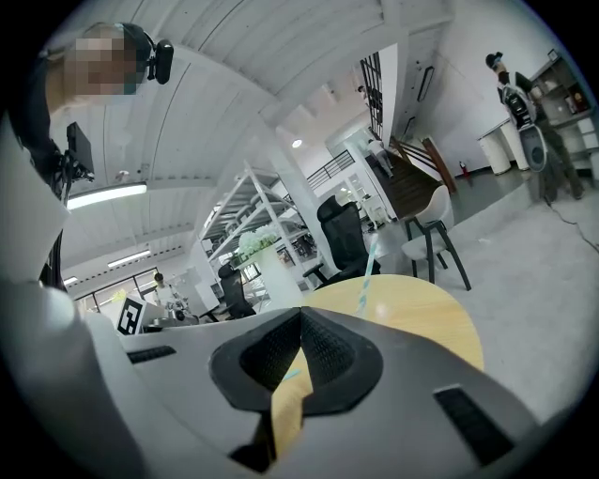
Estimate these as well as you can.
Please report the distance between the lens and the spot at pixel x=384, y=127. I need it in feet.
~11.4ft
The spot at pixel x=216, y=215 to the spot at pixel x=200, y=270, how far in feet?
~13.6ft
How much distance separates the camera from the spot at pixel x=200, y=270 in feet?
~15.6ft
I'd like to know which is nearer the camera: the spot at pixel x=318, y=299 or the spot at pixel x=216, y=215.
the spot at pixel x=318, y=299
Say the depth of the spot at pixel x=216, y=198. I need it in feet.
~9.3ft
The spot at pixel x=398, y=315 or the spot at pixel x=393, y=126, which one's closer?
the spot at pixel x=398, y=315
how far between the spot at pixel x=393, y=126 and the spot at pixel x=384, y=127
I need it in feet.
~1.7ft
